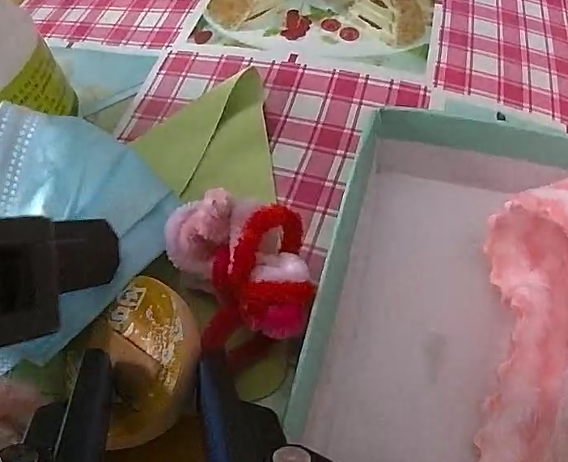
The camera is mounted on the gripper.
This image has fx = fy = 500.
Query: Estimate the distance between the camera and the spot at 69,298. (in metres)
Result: 0.125 metres.
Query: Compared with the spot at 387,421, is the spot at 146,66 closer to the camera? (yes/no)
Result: No.
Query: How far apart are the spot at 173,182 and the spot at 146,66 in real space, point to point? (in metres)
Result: 0.074 metres.
